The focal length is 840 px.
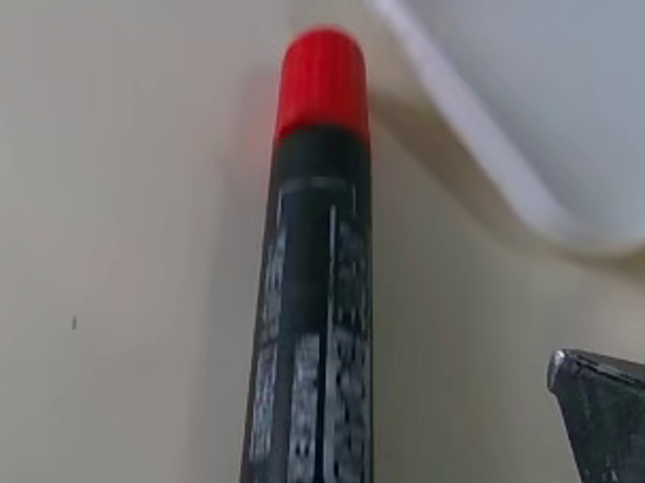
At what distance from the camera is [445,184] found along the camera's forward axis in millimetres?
173

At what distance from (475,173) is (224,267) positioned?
0.056 metres

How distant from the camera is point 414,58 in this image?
7.63 inches

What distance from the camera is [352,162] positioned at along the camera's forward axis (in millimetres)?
155

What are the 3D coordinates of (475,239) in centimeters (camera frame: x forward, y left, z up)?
(16.5, -2.8, 0.0)

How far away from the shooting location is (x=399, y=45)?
196 mm

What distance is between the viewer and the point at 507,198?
0.173 metres

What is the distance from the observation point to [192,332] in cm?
14.0

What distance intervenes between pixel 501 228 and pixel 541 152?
23 millimetres

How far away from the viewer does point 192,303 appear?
144mm

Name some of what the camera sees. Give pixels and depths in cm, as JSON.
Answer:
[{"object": "red marker", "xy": [307, 369], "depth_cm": 12.6}]

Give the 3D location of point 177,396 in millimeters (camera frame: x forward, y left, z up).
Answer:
(132, 23, -25)

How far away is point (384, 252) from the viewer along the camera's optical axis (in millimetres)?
160
